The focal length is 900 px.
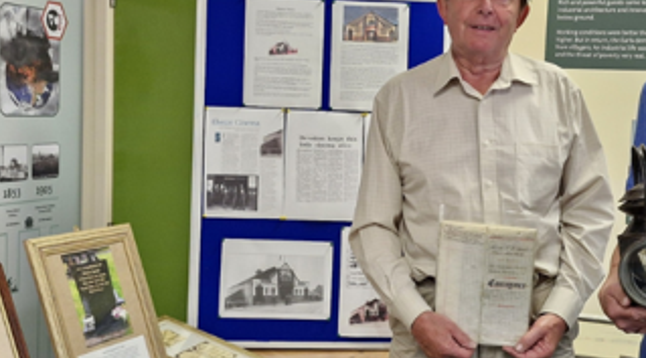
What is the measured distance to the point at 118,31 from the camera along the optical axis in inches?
109

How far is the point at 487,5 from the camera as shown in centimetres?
194

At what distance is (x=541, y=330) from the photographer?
191 cm

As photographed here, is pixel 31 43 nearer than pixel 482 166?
No

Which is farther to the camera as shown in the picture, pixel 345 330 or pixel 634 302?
pixel 345 330

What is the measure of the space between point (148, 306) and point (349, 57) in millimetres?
879

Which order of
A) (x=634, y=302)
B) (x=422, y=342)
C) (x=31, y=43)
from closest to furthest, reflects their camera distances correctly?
(x=634, y=302) < (x=422, y=342) < (x=31, y=43)

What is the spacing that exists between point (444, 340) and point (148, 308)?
2.46ft

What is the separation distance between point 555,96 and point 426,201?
383 mm

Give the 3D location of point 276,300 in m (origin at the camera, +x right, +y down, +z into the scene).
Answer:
(-0.13, 0.35, 2.58)

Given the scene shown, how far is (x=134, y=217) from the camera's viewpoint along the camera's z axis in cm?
279

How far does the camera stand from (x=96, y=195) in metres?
2.79

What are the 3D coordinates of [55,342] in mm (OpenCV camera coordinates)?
(-571, 352, 1961)

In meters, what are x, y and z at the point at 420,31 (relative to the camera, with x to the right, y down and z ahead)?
(0.27, -0.41, 2.51)

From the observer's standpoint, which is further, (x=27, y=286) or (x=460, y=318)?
(x=27, y=286)

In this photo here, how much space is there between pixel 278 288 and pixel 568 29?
5.15 ft

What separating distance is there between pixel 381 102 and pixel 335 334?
0.80 m

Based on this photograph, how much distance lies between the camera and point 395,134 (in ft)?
6.78

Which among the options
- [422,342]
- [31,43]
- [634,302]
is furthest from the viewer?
[31,43]

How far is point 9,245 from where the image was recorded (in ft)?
8.15

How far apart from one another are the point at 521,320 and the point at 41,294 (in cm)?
104

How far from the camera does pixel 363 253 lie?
204 cm

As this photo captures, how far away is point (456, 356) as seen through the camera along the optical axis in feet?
6.32
